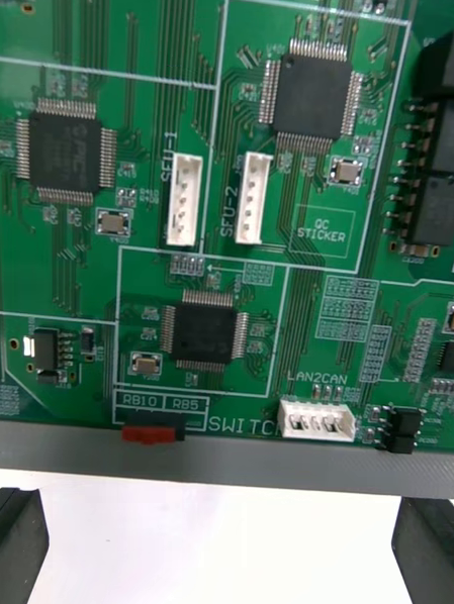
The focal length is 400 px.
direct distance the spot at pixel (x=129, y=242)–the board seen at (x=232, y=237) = 15 millimetres.
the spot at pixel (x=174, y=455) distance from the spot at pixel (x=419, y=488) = 48 millimetres.
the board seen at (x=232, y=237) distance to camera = 61 millimetres.
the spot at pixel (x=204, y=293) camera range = 63 millimetres.
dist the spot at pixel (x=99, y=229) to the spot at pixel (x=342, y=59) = 41 millimetres.
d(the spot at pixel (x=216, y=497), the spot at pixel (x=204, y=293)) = 218 millimetres.
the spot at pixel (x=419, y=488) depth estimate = 77 millimetres.
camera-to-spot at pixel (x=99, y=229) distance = 59 millimetres.
